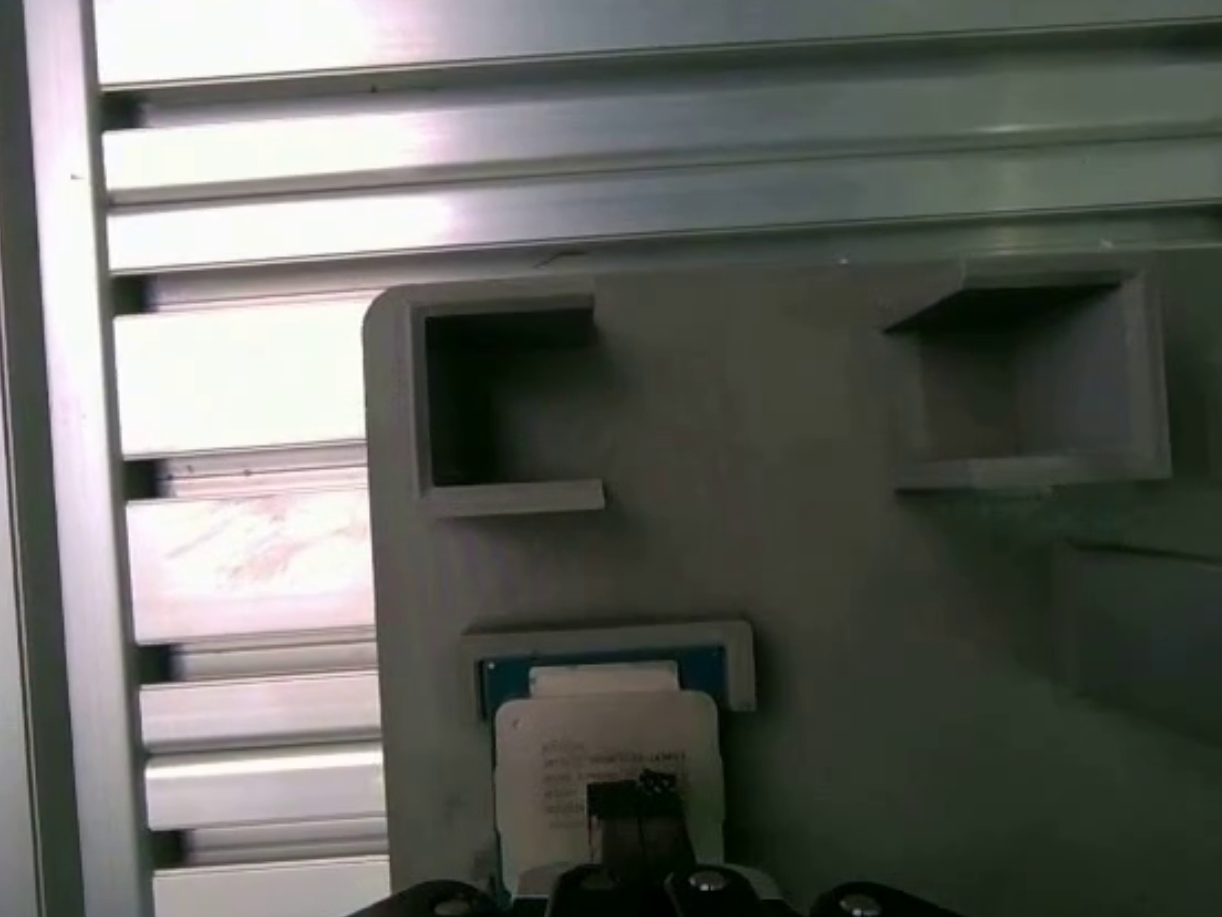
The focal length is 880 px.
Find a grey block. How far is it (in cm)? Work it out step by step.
Pixel: (1023, 377)
Edge pixels: (890, 389), (1164, 372)
Size in pixels = √((1164 - 890)² + (389 - 372)²) = 275 px
Real size ≈ 5.0 cm
Depth = focal length × real size / size in pixels = 880 × 5.0 / 275 = 16.0 cm
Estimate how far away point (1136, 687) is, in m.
0.161
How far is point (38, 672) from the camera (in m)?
0.187
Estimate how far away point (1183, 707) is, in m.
0.149
